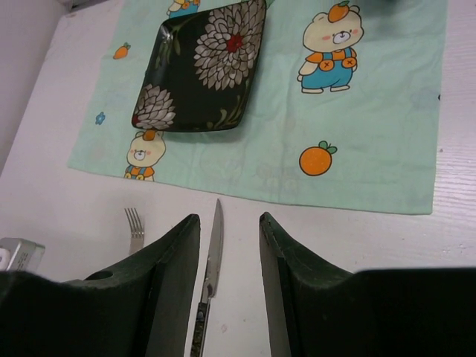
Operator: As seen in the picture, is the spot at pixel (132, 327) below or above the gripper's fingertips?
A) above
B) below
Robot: B
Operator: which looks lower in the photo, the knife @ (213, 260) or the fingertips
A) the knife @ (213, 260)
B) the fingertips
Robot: A
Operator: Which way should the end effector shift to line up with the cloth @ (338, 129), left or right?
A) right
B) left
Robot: A
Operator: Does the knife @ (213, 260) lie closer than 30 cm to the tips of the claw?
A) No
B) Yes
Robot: B
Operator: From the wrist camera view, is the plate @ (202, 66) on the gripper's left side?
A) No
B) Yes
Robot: B
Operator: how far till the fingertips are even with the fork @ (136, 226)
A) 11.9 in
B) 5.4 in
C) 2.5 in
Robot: B
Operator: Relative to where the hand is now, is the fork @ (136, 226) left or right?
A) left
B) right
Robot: A
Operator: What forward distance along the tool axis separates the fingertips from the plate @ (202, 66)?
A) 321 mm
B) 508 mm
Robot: A
